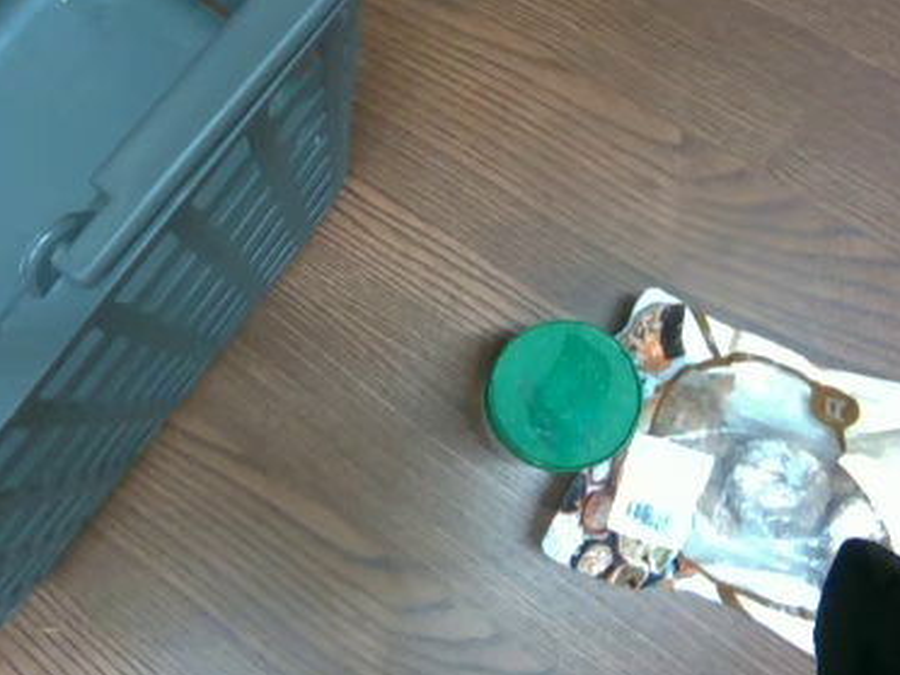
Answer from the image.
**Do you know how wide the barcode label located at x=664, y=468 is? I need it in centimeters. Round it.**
4 centimeters.

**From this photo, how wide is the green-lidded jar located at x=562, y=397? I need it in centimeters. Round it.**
7 centimeters.

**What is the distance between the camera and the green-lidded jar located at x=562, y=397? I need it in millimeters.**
344 millimeters.

